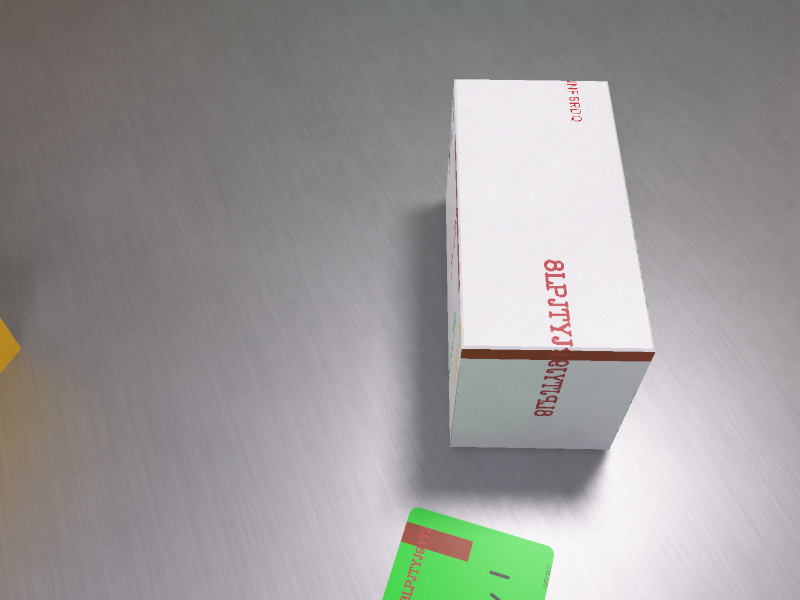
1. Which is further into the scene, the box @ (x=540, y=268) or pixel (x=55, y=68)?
pixel (x=55, y=68)
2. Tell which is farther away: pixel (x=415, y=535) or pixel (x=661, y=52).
pixel (x=661, y=52)
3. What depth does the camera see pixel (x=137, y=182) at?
approximately 41.1 cm
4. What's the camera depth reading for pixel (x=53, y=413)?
approximately 34.1 cm
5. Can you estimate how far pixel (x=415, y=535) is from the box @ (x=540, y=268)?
approximately 10.7 cm
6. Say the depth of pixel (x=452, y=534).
approximately 31.3 cm
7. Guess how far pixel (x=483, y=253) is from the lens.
approximately 29.4 cm
